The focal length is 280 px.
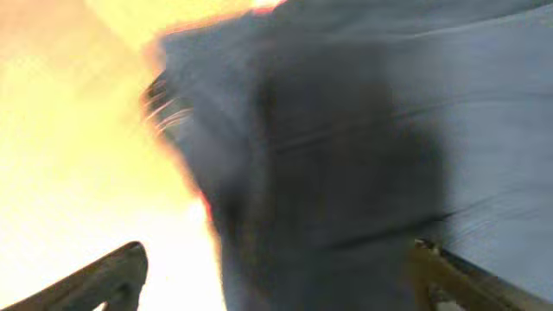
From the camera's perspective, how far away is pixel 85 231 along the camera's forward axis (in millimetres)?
193

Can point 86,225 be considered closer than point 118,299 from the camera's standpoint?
No

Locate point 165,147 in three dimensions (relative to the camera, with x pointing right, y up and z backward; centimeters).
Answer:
(-8.6, 0.7, -21.4)

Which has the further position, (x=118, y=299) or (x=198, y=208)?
(x=198, y=208)

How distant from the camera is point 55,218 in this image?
0.627ft

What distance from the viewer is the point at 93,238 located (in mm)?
193

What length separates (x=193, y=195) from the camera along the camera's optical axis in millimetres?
209

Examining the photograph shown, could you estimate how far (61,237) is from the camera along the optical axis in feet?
0.62

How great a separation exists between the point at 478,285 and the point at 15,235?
0.830 feet

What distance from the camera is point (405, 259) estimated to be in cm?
21.6

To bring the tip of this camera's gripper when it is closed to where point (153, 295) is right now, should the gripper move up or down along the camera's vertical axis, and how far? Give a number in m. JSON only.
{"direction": "down", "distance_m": 0.062}

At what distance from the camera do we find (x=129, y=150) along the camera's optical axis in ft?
0.69

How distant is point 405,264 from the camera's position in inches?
8.48

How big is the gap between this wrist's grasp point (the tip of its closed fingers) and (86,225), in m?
0.17

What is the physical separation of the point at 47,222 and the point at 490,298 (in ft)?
0.79

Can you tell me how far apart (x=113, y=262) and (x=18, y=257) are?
16.8 centimetres

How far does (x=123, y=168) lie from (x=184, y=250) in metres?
0.08

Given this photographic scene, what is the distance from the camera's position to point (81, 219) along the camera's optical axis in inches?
7.63

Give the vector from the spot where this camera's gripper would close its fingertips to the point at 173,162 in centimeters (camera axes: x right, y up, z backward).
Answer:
(-7.9, 2.9, -11.7)

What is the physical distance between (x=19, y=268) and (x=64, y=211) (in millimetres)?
42

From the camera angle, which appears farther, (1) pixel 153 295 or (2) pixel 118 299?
(1) pixel 153 295

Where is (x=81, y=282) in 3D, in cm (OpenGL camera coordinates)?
(-4.6, -3.0, -6.5)

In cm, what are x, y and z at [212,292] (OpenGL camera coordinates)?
(-4.7, -9.6, -19.7)

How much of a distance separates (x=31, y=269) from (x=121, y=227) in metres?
0.06
